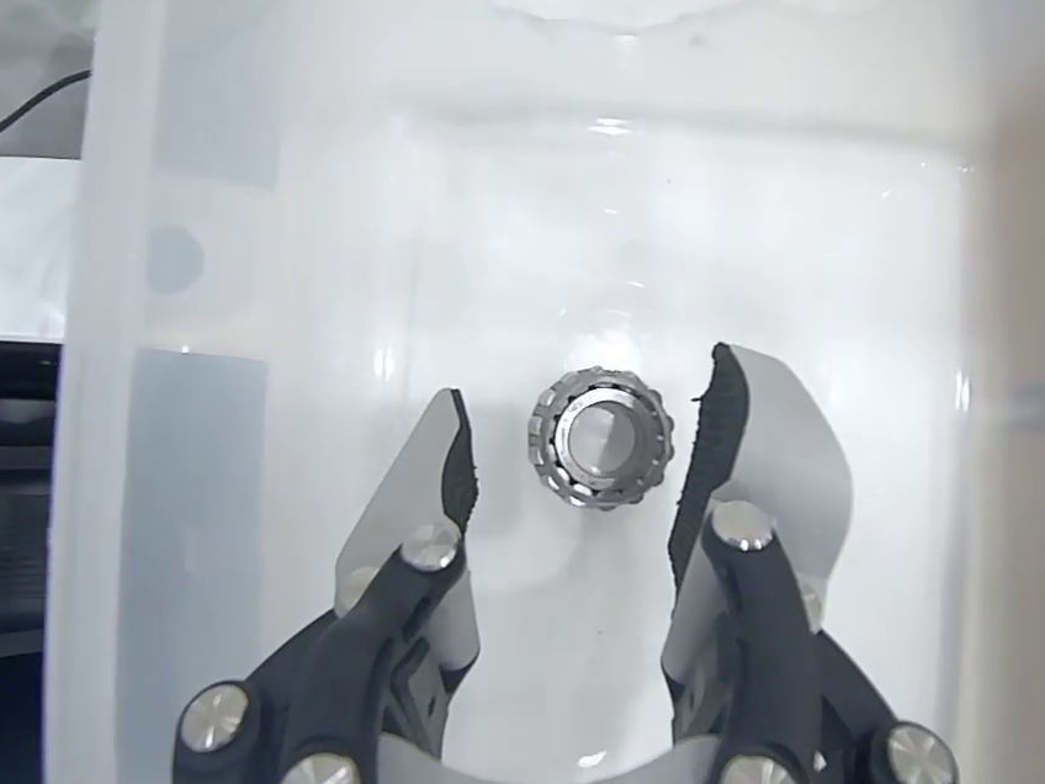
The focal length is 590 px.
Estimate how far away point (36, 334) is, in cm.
37.3
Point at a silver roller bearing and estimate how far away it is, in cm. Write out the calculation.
Location: (600, 434)
Opposite edges: (529, 439), (670, 439)
Size in the image = 670 − 529 = 141 px
Physical size ≈ 3.6 cm
Depth = focal length × physical size / size in the image = 590 × 3.6 / 141 = 15.1 cm
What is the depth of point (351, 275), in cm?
16.2
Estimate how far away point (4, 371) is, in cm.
41.4
